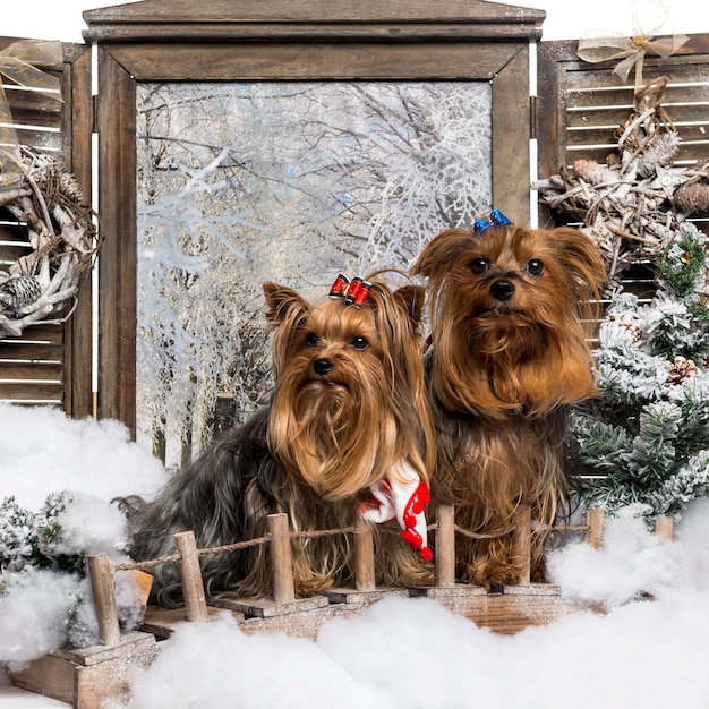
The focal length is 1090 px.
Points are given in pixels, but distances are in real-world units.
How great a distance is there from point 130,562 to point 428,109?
1526mm

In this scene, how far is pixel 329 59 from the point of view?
2.93 meters

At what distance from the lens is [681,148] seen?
9.56 ft

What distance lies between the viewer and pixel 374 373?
6.50 feet

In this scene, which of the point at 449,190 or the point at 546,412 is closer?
the point at 546,412

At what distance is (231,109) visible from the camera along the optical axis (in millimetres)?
2941

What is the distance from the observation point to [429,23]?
290cm

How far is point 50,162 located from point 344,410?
131 cm

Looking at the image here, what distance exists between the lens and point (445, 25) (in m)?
2.90

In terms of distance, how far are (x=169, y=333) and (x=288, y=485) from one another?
986mm

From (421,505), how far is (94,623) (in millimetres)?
624

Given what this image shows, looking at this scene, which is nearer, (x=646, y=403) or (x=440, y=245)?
(x=440, y=245)

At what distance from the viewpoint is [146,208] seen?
116 inches

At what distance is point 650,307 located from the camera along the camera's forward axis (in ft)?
8.93

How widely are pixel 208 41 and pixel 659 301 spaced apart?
1.37m

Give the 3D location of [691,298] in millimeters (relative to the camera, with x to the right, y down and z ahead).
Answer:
(810, -135, 2617)

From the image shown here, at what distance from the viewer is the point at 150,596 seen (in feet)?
7.00

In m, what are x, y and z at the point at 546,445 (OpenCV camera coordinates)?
(0.38, 0.18, 2.17)

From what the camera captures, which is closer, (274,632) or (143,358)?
(274,632)

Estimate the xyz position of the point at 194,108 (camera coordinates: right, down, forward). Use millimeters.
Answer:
(-434, -667, 2947)

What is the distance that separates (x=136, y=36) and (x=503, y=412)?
1537mm
